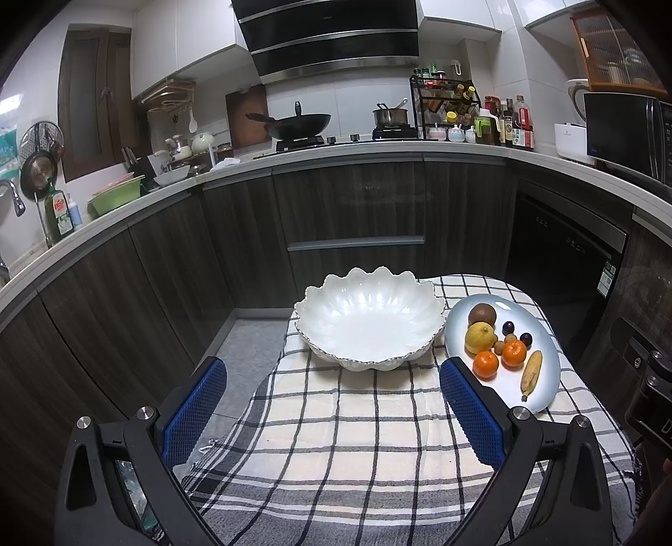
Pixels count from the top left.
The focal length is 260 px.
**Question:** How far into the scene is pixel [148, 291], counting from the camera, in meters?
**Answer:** Close to 0.753 m.

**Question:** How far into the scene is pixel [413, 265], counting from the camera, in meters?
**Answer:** Close to 1.103 m.

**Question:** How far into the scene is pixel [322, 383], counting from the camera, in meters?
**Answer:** Close to 0.418 m.

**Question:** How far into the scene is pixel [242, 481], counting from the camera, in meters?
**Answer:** Close to 0.265 m.

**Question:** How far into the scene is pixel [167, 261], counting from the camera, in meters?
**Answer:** Close to 0.863 m.

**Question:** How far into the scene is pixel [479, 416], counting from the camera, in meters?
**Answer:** Close to 0.070 m.

